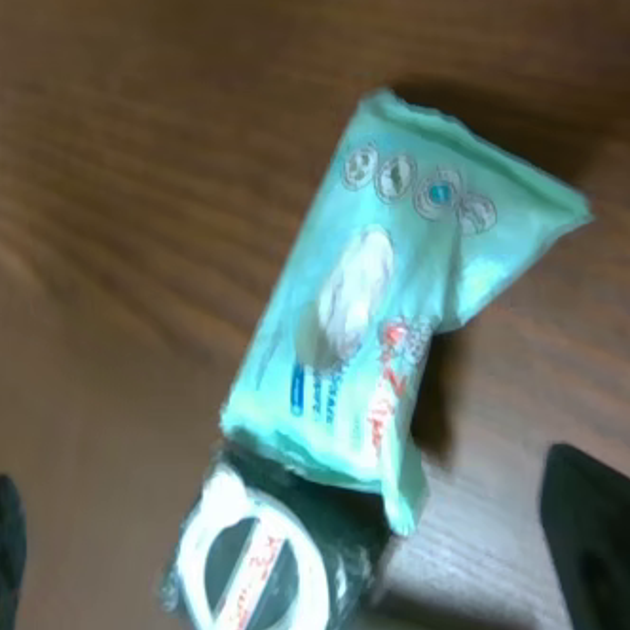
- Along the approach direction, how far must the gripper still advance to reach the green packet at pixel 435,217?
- 84 mm
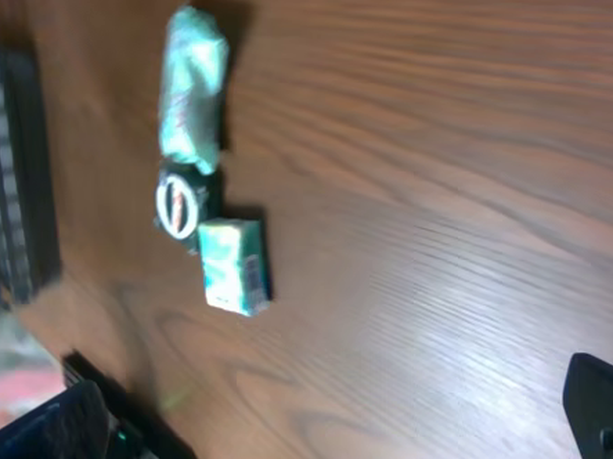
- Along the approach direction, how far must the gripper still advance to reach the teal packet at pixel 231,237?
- 249 mm
